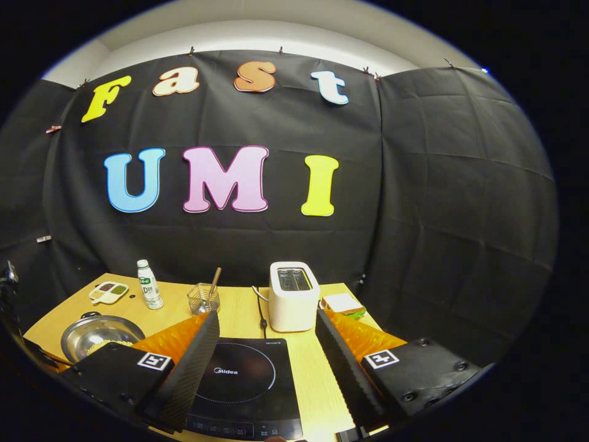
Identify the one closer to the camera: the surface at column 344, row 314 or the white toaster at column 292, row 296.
the white toaster at column 292, row 296

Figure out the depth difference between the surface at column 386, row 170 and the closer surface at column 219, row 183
approximately 189mm

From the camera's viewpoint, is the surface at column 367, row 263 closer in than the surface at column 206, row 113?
no

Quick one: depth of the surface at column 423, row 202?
approximately 785mm

